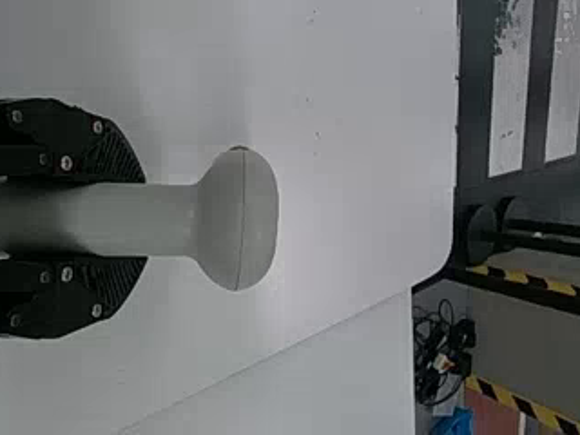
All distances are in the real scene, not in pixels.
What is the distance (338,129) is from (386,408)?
382 millimetres

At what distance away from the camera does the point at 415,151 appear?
0.42 meters

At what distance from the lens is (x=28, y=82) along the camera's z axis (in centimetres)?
19.9

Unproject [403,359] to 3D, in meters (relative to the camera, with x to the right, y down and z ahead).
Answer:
(0.149, 0.189, 0.531)

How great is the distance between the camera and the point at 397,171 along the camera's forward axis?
40.7cm

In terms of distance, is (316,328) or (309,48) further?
(316,328)

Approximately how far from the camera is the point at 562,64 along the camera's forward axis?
2.54 meters

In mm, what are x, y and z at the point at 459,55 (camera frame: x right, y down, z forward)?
(763, -736, 1811)

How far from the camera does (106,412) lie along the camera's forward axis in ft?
0.82

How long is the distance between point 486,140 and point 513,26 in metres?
0.61

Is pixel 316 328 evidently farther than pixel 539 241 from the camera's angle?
No

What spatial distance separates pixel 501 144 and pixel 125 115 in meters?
2.33

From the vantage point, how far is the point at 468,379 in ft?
7.38

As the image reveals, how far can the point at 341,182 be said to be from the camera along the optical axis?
357 millimetres

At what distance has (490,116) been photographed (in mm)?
2068

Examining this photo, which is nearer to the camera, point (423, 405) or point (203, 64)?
point (203, 64)

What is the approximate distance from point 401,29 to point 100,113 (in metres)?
0.29
